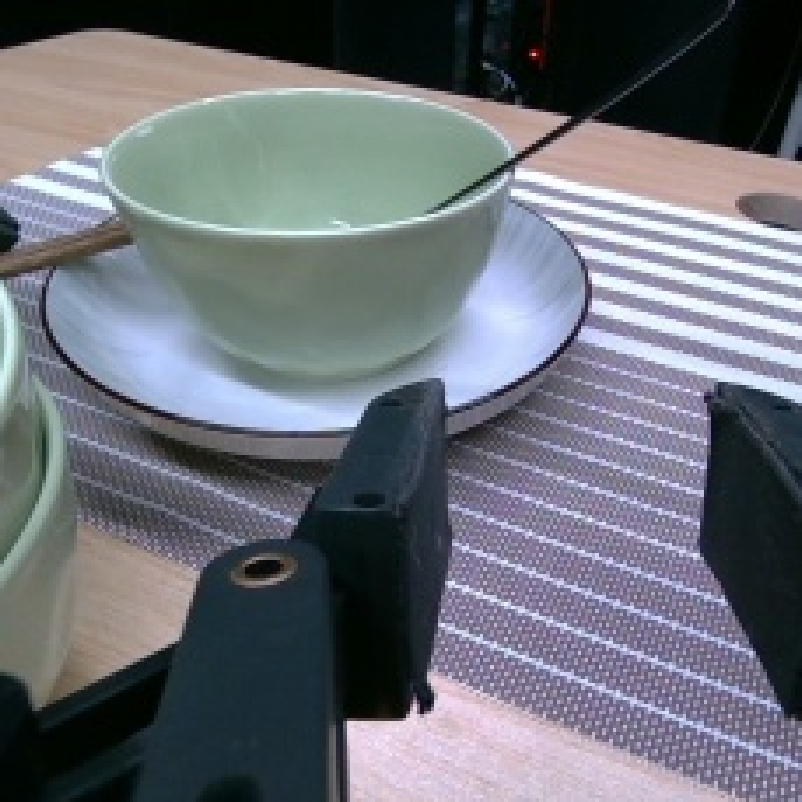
- the bowl at (278, 187) aperture needed: 0.099 meters
- 3D dist the brown wooden stick at (103, 236) to the bowl at (278, 187): 0.062 meters
- viewer distance to the striped placemat: 0.191 meters
